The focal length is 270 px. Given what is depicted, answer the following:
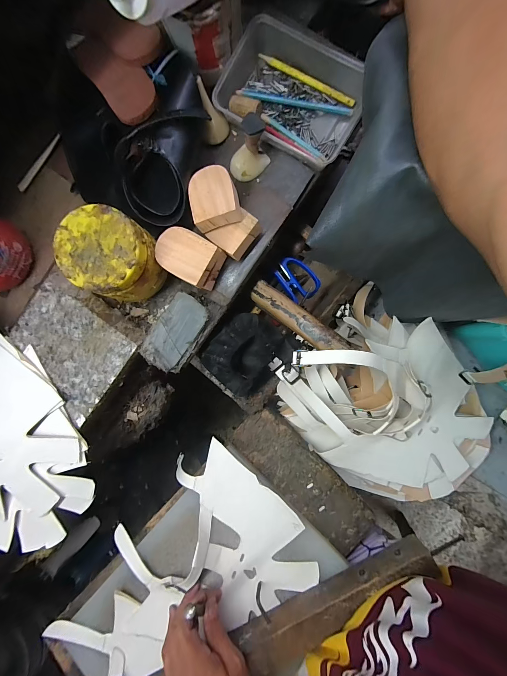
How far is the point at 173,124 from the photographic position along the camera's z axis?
31.3cm

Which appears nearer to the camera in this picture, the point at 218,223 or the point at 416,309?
the point at 218,223

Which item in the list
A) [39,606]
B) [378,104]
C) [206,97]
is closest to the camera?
[378,104]

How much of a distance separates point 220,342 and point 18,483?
1.073ft

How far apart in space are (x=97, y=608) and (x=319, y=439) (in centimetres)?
42.2

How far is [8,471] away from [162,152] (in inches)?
17.48

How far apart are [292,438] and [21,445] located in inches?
15.06

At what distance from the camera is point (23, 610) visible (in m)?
0.78

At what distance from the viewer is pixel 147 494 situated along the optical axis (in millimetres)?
1029

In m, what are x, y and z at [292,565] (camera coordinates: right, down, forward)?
(0.057, 0.329, 0.397)

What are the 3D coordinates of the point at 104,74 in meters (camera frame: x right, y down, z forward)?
(-0.178, -0.315, 0.328)

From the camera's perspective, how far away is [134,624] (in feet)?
1.31

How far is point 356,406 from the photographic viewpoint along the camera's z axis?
434 millimetres

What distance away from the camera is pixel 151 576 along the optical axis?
0.41 m

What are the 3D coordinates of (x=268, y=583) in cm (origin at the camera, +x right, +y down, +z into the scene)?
(2.2, 35.6, 39.7)

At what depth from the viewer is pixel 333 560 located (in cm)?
39.5

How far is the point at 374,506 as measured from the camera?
990 mm

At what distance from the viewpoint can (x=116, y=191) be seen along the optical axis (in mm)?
337

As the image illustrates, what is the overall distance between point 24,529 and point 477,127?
63.9 cm

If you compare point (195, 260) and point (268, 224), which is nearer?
point (195, 260)

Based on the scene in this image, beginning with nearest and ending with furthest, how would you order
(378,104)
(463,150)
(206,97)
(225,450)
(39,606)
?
1. (463,150)
2. (378,104)
3. (206,97)
4. (225,450)
5. (39,606)

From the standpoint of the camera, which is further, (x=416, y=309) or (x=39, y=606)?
(x=39, y=606)

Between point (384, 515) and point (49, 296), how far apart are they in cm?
118.5
